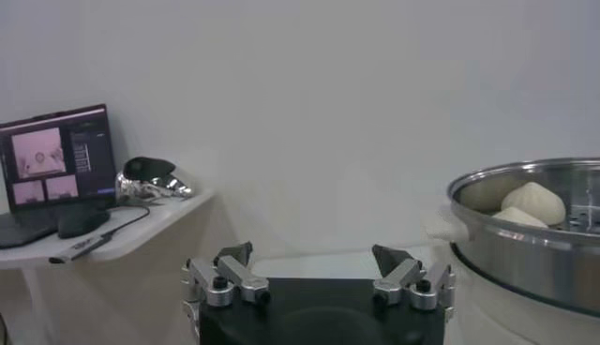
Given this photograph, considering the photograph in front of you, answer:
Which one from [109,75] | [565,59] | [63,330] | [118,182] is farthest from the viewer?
[63,330]

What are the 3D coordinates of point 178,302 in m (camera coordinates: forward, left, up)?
(0.892, 0.358, -0.373)

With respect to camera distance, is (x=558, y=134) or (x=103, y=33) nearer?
(x=558, y=134)

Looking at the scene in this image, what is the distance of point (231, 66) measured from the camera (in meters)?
0.736

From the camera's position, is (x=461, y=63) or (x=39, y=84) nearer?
(x=461, y=63)

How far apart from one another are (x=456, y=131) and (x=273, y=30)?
47.2cm

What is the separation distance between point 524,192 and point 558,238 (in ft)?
0.676

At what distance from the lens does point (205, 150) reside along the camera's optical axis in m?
0.783

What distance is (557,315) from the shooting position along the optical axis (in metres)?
0.281

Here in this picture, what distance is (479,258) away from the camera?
34.5 cm

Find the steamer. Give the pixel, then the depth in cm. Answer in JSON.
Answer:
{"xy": [534, 248], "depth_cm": 28.2}

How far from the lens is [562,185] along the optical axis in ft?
1.505

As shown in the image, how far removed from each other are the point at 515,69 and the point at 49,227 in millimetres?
1013

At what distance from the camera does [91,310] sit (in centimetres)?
95.3

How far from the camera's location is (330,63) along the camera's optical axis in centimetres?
69.9

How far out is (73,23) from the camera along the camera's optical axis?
0.783 meters

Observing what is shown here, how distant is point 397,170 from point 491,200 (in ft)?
0.822

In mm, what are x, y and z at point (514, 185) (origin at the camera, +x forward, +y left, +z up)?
(479, -333, -18)
